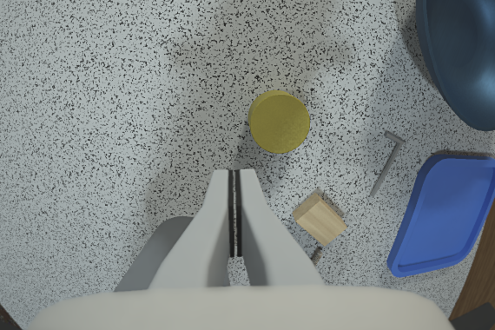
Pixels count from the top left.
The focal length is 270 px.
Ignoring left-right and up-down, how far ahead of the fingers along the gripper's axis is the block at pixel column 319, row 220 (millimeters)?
65 millimeters.
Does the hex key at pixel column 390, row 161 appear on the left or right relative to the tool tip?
Right for the hex key at pixel column 390, row 161.
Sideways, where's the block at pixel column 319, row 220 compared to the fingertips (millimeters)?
66 millimeters right or so.
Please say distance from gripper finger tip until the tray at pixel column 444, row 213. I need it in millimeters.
It's 242 millimeters.
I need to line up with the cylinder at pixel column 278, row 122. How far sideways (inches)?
Maybe 1.1 inches right.
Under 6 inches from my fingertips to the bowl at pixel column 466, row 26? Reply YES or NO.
NO
